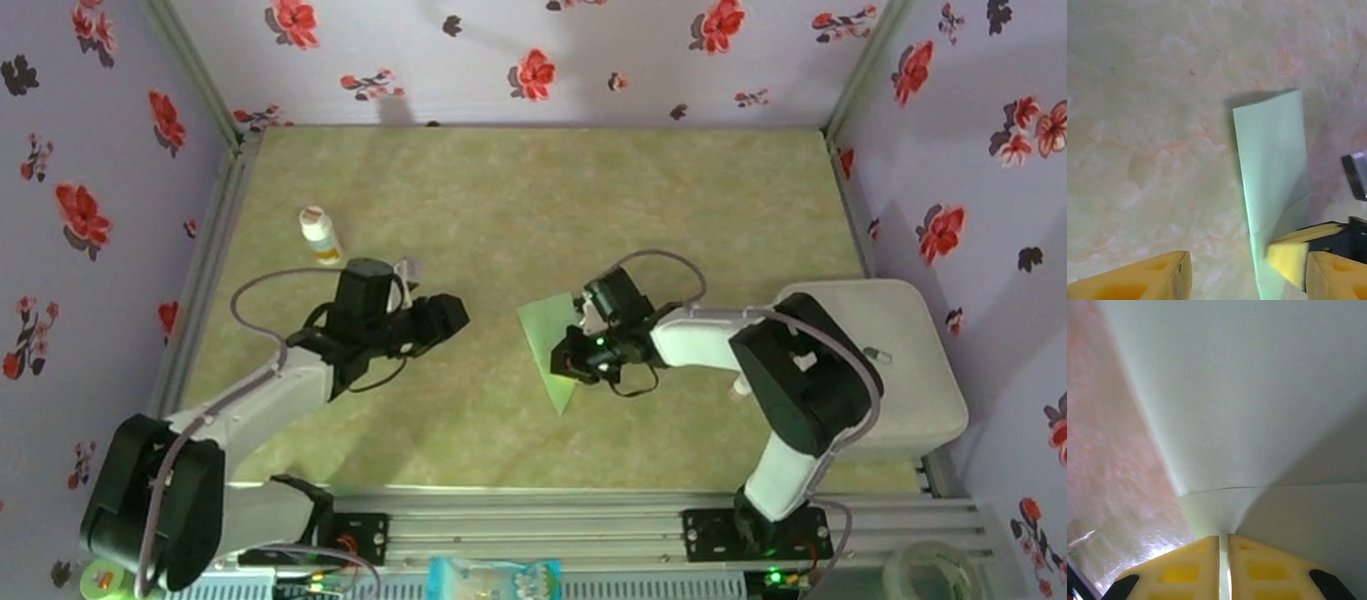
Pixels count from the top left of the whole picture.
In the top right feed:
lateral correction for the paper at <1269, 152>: right
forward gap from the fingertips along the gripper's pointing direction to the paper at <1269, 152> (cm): 15.9
